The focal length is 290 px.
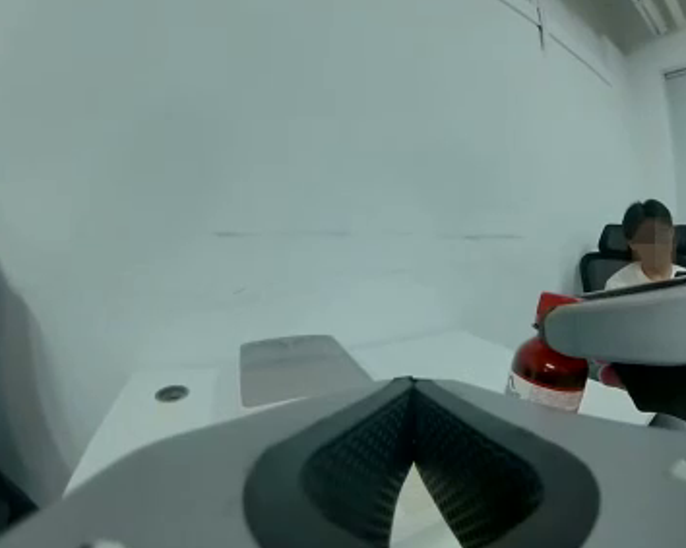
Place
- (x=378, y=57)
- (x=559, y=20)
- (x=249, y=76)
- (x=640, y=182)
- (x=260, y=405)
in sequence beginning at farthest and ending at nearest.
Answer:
(x=640, y=182), (x=559, y=20), (x=378, y=57), (x=249, y=76), (x=260, y=405)

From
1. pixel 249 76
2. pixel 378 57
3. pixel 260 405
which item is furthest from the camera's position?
pixel 378 57

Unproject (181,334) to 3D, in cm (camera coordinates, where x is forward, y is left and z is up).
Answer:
(66.5, 37.4, -14.1)

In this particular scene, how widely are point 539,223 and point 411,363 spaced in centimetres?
80.9

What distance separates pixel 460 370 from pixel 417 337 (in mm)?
222

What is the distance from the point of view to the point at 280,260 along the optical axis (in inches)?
28.21

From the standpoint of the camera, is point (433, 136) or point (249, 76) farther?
point (433, 136)

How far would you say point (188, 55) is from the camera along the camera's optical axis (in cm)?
57.3

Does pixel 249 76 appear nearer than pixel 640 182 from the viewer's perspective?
Yes

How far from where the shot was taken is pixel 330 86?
687 millimetres

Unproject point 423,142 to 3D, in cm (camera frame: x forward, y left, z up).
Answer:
(78.9, -22.8, 39.3)

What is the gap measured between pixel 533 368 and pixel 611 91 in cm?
222.1

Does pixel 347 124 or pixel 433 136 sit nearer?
pixel 347 124

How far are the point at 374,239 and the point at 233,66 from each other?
56.6cm

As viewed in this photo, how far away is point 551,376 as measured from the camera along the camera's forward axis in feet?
0.39

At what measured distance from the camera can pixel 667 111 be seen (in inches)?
41.26

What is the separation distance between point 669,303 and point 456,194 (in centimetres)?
84.4

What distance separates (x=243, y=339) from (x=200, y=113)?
53.3 centimetres

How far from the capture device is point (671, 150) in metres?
1.09

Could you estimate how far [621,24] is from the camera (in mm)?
1139

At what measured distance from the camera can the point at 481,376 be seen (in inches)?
23.61

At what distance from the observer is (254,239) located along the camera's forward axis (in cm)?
69.2

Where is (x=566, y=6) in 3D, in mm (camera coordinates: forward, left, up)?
(958, -1221, 1569)
